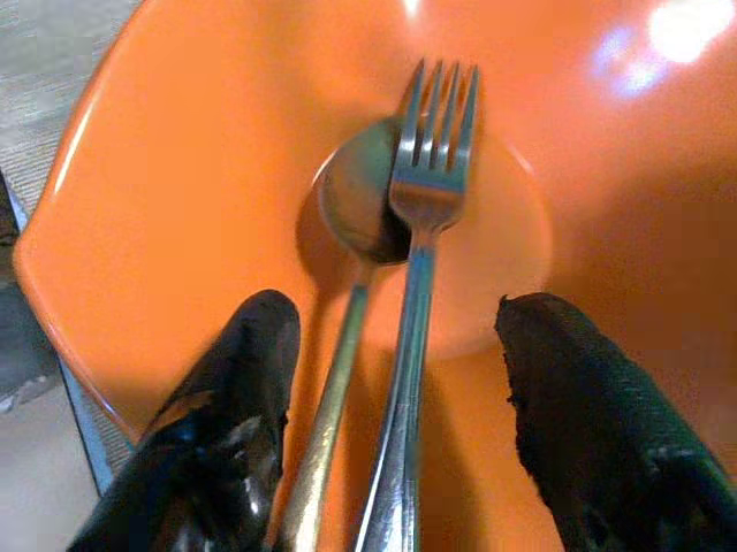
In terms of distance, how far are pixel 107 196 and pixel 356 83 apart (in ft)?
0.259

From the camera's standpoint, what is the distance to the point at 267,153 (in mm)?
138

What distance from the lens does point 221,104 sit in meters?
0.126

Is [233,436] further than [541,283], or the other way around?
[541,283]

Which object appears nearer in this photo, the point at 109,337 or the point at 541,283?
the point at 109,337

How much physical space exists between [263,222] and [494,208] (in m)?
0.073

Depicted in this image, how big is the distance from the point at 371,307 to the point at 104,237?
0.072 metres

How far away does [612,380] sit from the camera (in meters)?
0.067

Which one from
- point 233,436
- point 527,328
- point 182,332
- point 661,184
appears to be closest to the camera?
point 233,436

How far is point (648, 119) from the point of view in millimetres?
134

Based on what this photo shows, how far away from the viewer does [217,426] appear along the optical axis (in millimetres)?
62

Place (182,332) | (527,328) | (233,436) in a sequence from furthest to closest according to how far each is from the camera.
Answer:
(182,332) > (527,328) > (233,436)

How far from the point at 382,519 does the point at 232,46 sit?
0.119 m

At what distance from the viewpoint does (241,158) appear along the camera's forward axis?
0.435 ft

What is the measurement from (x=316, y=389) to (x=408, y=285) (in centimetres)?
3.5

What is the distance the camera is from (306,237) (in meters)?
0.144

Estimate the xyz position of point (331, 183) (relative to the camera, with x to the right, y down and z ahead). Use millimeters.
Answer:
(-12, -27, 141)

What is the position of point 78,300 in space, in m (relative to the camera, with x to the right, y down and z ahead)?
(-0.063, 0.006, 0.099)

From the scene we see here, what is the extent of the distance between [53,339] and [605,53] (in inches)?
6.23

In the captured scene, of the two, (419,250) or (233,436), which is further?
(419,250)

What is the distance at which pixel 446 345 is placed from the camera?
137mm

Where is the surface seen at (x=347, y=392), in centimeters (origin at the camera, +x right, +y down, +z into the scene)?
(-0.6, 3.1, 11.7)

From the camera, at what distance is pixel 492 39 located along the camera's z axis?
0.138 meters
